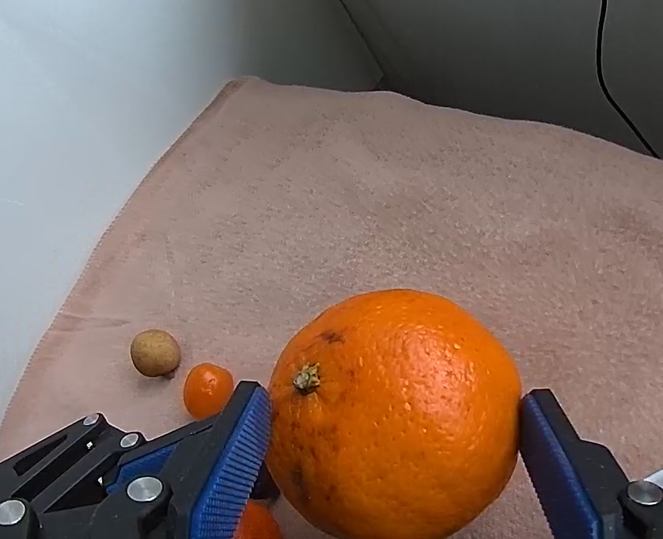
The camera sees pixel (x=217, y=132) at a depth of 35.9 centimetres.
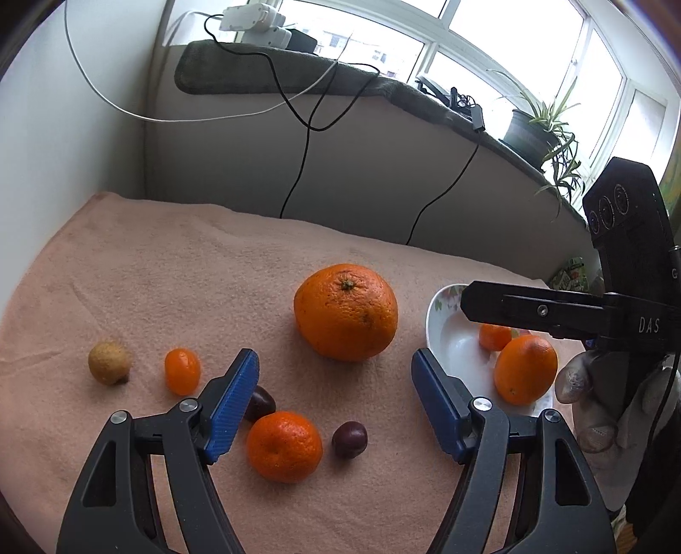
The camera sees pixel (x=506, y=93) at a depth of 85.6 centimetres.
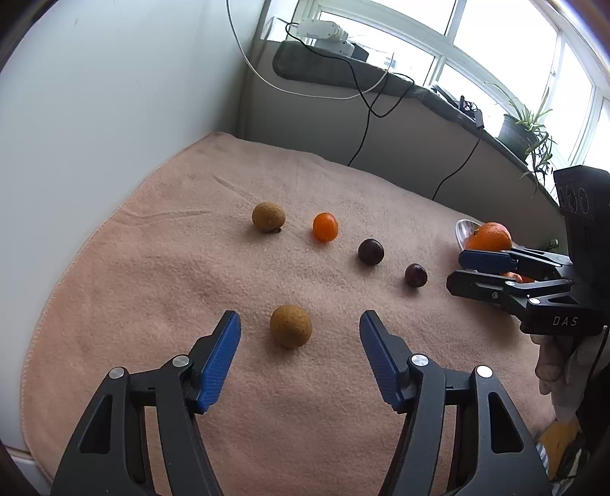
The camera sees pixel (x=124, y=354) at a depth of 10.1 centimetres.
